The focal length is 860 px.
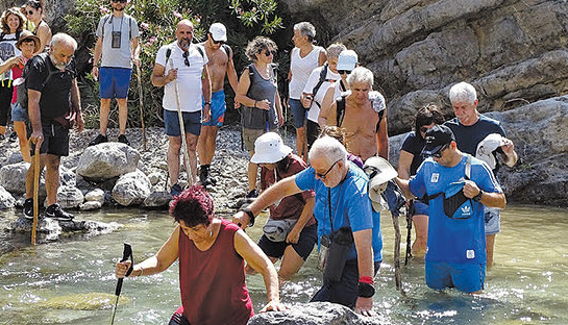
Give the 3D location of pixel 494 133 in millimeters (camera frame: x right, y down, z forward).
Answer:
(1760, -240, 7219)

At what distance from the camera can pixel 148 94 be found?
568 inches

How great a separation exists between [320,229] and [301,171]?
0.68 meters

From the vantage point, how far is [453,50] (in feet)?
47.3

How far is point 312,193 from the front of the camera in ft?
22.5

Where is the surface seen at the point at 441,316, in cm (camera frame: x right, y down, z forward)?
(120, 118, 663)

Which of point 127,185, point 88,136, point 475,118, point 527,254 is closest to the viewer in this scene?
point 475,118

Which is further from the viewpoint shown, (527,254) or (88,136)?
(88,136)

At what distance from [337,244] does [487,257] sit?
8.06ft

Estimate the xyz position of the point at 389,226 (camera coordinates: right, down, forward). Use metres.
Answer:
(1.25, 0.76, 10.28)

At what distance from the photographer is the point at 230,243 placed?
5.53m

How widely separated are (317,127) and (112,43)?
3282 millimetres

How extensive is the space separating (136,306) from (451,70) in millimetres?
8893

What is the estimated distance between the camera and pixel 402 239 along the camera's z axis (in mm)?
9697

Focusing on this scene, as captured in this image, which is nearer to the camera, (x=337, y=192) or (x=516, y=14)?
(x=337, y=192)

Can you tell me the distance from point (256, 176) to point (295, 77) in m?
1.34

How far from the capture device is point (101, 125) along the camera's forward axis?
479 inches

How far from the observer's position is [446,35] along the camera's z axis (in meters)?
14.5

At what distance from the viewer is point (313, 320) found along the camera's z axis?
5.45m

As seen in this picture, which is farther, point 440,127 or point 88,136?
point 88,136

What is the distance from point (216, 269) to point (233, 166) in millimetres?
6782

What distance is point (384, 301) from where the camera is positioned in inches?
279

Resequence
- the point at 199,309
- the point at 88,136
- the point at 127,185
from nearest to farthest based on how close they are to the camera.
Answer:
the point at 199,309, the point at 127,185, the point at 88,136
